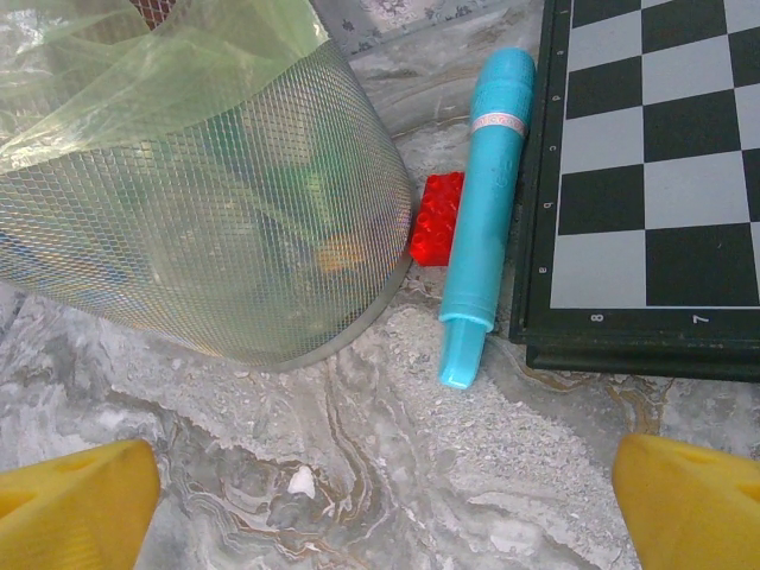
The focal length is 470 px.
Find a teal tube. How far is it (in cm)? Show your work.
Pixel: (485, 201)
Edges: (458, 214), (510, 221)
Span in the image = √((510 − 458)² + (221 − 214)²) = 52 px
True span ≈ 3.1 cm
Depth = focal length × true span ÷ span in the image = 470 × 3.1 ÷ 52 = 28.0 cm
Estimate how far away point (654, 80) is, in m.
0.253
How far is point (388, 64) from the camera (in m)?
0.455
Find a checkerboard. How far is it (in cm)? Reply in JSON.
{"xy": [665, 179], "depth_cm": 22.4}
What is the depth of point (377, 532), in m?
0.256
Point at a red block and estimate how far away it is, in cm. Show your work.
Pixel: (436, 217)
Edges: (426, 266), (445, 174)
Span in the image = √((445 − 426)² + (266 − 174)²) = 94 px
True span ≈ 6.7 cm
Depth = focal length × true span ÷ span in the image = 470 × 6.7 ÷ 94 = 33.5 cm
